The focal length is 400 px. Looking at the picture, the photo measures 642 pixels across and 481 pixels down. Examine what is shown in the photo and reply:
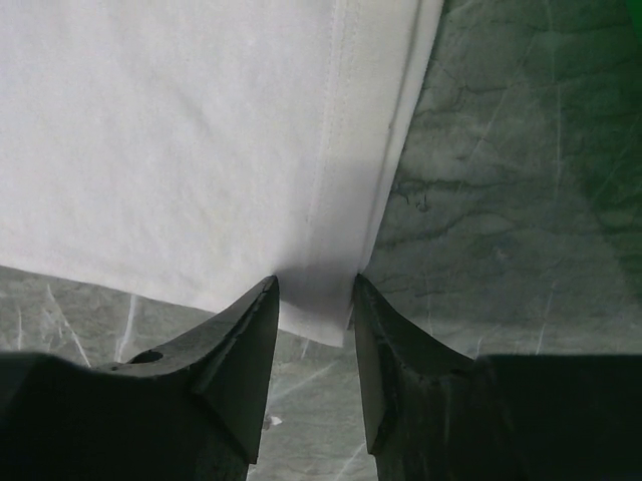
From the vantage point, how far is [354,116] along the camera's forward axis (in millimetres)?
120

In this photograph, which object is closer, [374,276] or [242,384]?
[242,384]

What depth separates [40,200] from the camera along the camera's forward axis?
0.15m

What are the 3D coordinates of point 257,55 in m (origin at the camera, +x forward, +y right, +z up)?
(0.115, -0.021, 0.053)

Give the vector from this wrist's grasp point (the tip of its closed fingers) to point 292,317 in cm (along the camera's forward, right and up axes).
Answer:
(1.2, -1.0, -1.4)

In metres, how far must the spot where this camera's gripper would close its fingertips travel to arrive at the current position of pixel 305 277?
0.006

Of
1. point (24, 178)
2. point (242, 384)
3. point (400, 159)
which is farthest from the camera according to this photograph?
point (24, 178)

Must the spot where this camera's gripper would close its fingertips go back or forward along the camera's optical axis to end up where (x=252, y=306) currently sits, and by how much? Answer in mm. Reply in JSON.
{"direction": "back", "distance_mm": 36}

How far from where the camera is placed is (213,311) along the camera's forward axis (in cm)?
16.6

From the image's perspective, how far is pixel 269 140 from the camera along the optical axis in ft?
0.41

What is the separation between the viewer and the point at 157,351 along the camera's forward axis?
8.2cm

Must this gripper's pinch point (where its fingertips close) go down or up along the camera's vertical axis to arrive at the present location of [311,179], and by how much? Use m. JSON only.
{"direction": "up", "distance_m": 0.038}

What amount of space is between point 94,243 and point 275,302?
78 millimetres

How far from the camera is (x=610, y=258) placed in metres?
0.13

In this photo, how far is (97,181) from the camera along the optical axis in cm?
14.1

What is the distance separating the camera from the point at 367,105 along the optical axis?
118 mm

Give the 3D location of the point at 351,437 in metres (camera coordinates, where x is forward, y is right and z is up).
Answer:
(0.196, 0.011, -0.099)

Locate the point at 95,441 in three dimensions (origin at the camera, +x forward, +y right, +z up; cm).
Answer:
(4.2, -2.5, -2.2)

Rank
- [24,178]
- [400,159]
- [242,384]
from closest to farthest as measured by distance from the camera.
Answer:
[242,384] < [400,159] < [24,178]

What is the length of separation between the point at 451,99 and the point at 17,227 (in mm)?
170

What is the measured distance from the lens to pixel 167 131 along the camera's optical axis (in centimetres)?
12.9

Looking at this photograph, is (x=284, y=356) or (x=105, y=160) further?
(x=284, y=356)

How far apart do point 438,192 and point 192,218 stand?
0.287 feet

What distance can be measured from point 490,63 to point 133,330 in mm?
175

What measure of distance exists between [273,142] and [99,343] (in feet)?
0.44

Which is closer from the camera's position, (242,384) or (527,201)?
(242,384)

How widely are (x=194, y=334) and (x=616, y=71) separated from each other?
5.07 inches
